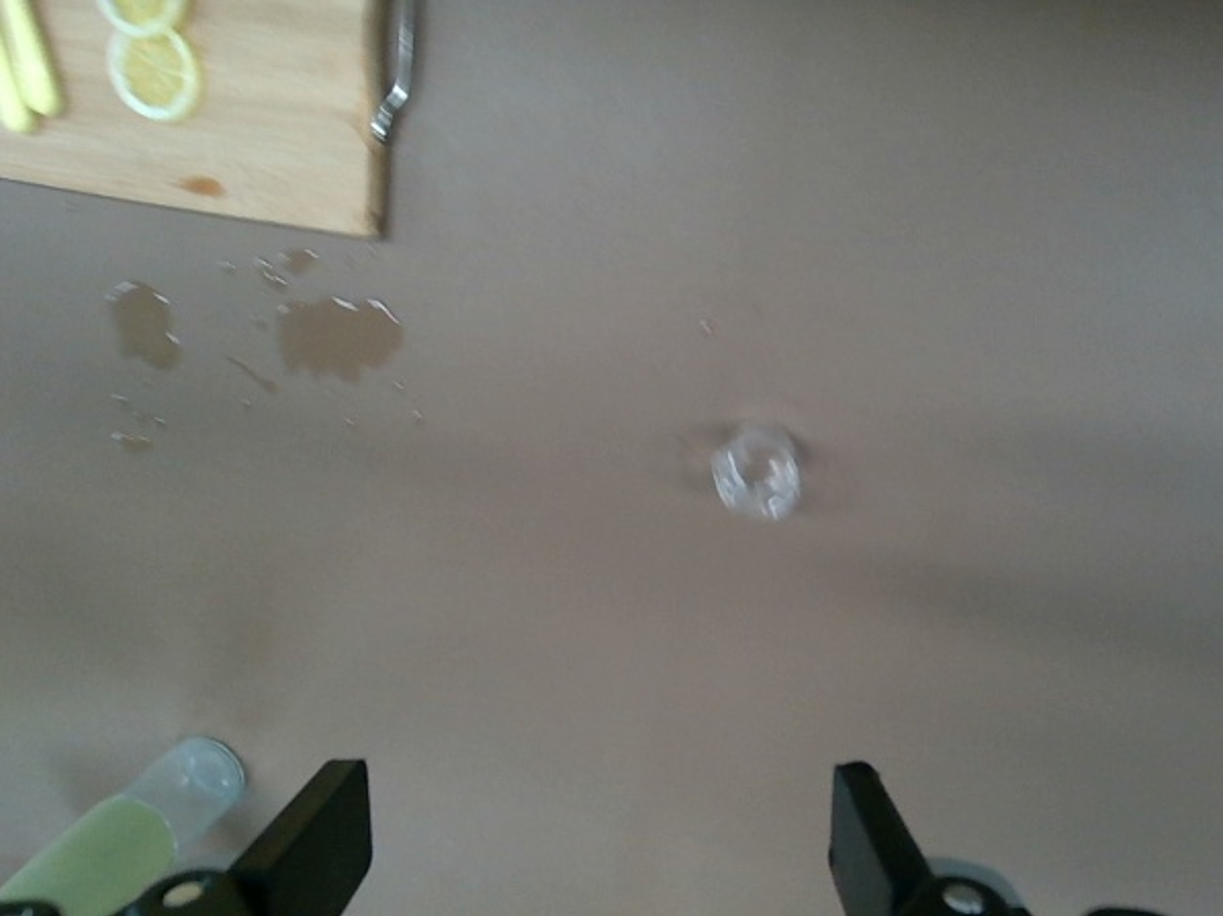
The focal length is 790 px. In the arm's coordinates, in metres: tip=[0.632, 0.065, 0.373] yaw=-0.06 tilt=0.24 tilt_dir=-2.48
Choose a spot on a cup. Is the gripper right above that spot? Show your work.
Cup: pixel (759, 471)
Going straight down, the gripper lands at: (741, 430)
Error right in the image: about 0.013 m
Error up in the image: about -0.026 m
Image right, in the arm's axes = (cos(yaw), sin(yaw)) = (cos(-0.06), sin(-0.06)) = (0.998, -0.060)
Image up, in the arm's axes = (-sin(yaw), cos(yaw)) = (0.060, 0.998)
Move = error right * image right + error up * image up = 0.013 * (0.998, -0.060) + (-0.026) * (0.060, 0.998) = (0.011, -0.027) m
Target = tip + move = (0.632, 0.065) + (0.011, -0.027) = (0.643, 0.038) m
Length of the move = sqrt(0.011^2 + (-0.027)^2) = 0.029 m
Lined up (within 0.02 m)? 0.029 >= 0.02, so no
